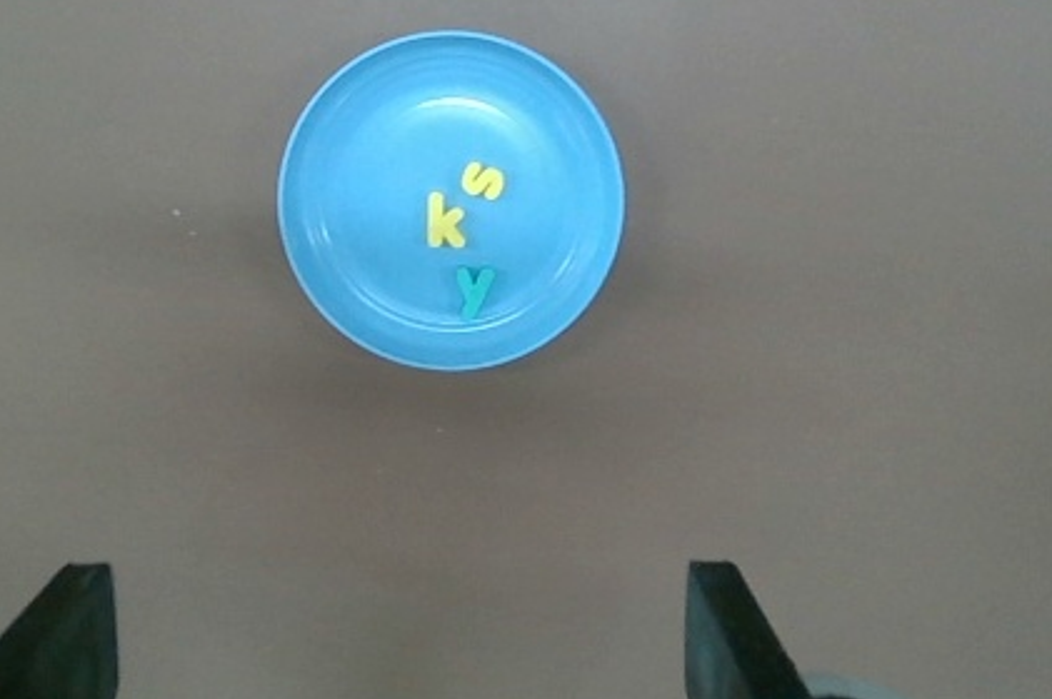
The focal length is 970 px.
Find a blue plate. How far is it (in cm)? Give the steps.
Location: (448, 171)
Edge pixels: (278, 200), (623, 200)
Apparent size = 623 - 278 = 345 px
True size ≈ 19.7 cm
Distance from the camera = focal length × true size / apparent size = 970 × 19.7 / 345 = 55.4 cm
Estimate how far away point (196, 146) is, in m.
0.574
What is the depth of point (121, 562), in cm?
62.1
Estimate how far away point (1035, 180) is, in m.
0.575
